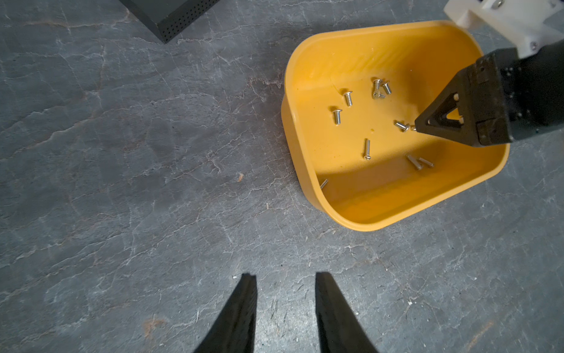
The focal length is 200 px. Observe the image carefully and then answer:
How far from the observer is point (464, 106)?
182 millimetres

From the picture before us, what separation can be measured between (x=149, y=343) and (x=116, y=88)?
0.214m

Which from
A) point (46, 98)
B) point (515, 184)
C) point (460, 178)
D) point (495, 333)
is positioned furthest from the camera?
point (515, 184)

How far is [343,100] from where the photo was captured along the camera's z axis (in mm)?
245

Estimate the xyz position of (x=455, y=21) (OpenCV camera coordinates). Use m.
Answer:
(0.166, -0.139, 0.191)

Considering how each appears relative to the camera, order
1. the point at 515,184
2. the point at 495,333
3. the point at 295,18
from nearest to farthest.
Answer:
the point at 295,18
the point at 495,333
the point at 515,184

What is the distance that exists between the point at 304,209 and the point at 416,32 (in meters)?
0.213

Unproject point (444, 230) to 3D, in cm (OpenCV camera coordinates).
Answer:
(21.5, 6.6, 27.1)

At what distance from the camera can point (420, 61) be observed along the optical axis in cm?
26.2

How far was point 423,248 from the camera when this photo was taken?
25.9 centimetres

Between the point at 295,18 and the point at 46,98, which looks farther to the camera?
the point at 295,18

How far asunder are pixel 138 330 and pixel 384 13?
442 millimetres

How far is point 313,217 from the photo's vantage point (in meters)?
0.225

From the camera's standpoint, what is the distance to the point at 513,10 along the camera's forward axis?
16.1 cm

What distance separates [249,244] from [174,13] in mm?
216

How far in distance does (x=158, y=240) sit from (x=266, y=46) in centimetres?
22.0

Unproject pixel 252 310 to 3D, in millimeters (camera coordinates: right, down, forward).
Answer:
(-13, 55, 91)

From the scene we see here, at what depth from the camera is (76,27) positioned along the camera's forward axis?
0.184 metres

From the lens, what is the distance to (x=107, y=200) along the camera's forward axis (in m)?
0.179

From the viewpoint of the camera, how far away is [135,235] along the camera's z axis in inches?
7.15

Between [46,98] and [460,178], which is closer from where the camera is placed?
[46,98]

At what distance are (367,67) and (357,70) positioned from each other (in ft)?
0.046

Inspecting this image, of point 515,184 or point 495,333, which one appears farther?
point 515,184
